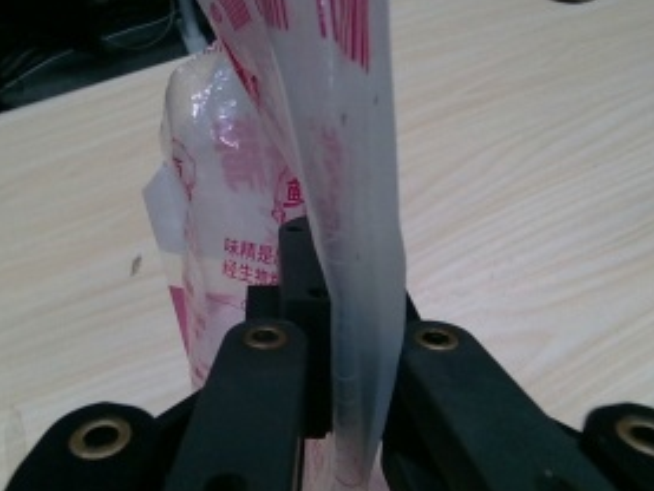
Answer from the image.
pixel (598, 230) depth beyond pixel (598, 385) (millimetres): 60
pixel (435, 180) depth value (millimetres): 345
front-most of pixel (461, 237), pixel (565, 76): pixel (461, 237)
